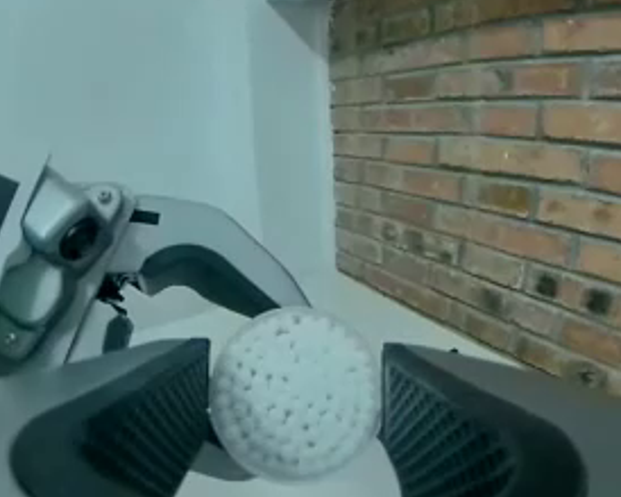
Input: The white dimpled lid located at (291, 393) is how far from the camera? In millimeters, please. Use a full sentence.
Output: Seen from the camera, the white dimpled lid located at (291, 393) lies at a depth of 104 millimeters.
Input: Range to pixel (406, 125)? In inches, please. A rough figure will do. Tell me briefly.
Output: Pixel (406, 125) lies at roughly 23 inches from the camera.
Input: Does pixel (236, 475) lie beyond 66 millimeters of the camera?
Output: yep
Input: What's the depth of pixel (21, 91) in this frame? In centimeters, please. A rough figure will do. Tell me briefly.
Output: Pixel (21, 91) sits 53 centimeters from the camera.
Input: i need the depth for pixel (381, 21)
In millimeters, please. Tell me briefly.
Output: In camera coordinates, pixel (381, 21) has a depth of 559 millimeters.
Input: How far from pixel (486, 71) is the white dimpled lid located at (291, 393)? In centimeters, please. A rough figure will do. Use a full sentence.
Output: The distance of the white dimpled lid located at (291, 393) from pixel (486, 71) is about 53 centimeters.
